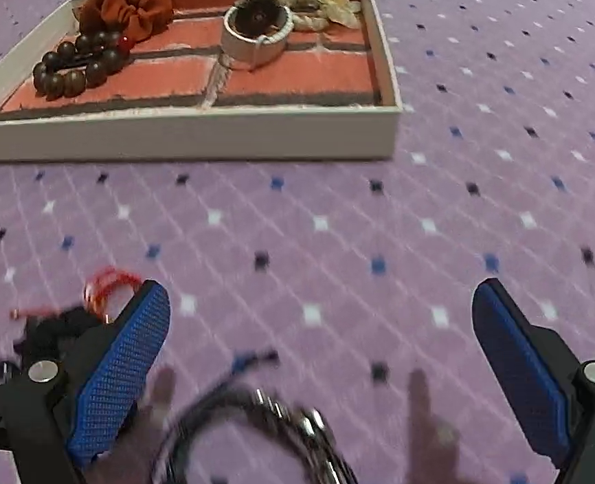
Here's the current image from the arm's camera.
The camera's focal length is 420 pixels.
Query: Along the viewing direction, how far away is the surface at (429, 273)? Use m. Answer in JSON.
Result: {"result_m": 0.183}
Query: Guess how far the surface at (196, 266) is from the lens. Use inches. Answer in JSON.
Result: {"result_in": 7.5}
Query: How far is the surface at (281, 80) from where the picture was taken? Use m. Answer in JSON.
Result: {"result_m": 0.287}
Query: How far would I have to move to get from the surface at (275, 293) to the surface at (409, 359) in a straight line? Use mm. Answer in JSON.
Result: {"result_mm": 63}
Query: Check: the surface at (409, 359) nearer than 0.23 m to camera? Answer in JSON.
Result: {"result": true}
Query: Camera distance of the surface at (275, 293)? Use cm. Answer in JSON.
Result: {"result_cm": 18.2}
